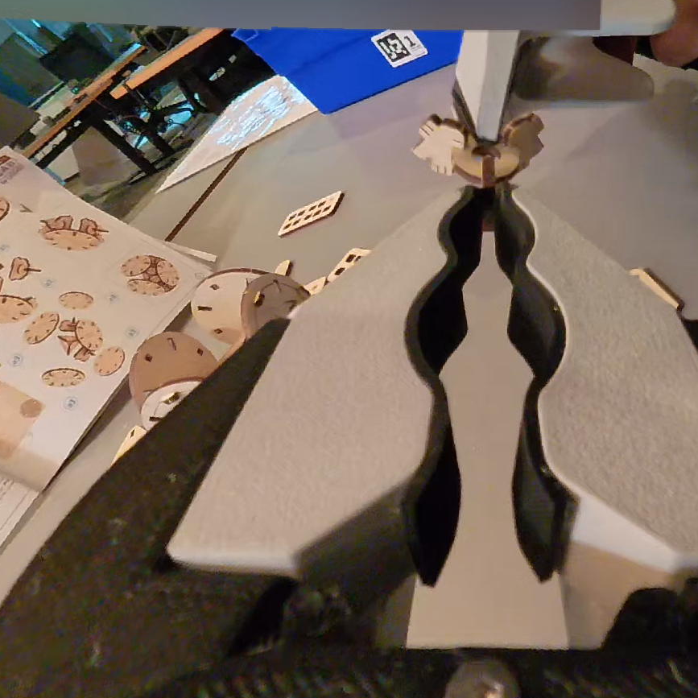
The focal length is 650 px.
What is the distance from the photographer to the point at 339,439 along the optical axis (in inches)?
3.18

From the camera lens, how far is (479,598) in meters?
0.191

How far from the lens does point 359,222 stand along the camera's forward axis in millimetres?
409

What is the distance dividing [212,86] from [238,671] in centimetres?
288.1

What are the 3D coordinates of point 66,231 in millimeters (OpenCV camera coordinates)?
(-186, -85, 492)

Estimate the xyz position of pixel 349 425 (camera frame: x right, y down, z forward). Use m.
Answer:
(0.001, 0.009, 0.082)

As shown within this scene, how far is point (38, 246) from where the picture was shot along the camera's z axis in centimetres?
47.9

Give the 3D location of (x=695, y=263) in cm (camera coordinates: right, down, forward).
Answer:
(12.0, -2.9, 20.3)

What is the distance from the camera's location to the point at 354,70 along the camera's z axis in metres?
0.531

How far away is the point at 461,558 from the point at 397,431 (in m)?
0.137

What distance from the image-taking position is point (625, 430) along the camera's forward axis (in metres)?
0.075

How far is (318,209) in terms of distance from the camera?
0.459m

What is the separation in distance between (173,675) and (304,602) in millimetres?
11

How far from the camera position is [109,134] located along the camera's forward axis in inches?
187.06

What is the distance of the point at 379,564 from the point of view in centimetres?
7.3
